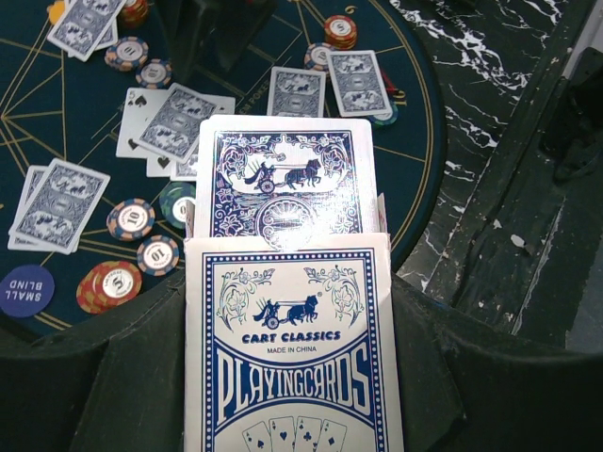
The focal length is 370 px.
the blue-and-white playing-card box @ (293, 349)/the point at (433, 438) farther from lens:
The blue-and-white playing-card box @ (293, 349)
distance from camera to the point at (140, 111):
16.0 inches
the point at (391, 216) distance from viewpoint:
15.8 inches
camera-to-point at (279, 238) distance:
4.8 inches
